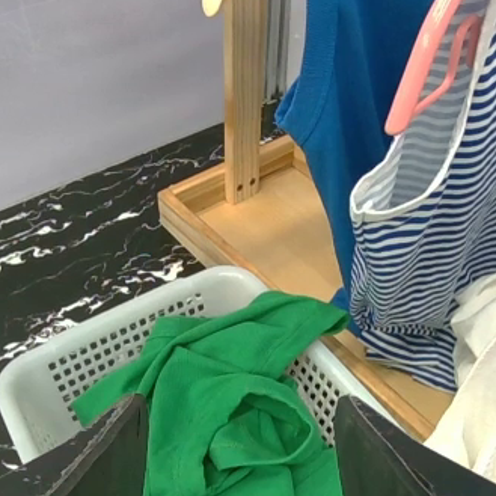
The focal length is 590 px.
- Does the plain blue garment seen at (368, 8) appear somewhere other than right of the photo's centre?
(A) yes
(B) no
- B
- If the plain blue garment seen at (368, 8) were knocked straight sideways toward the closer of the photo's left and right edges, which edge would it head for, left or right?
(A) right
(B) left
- A
